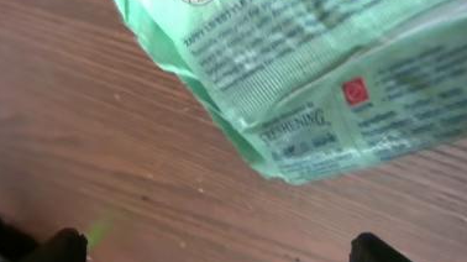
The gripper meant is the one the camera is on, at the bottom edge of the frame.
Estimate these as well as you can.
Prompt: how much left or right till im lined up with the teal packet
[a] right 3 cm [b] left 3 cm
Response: [a] right 3 cm

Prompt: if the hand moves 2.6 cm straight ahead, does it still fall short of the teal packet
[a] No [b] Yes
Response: [a] No

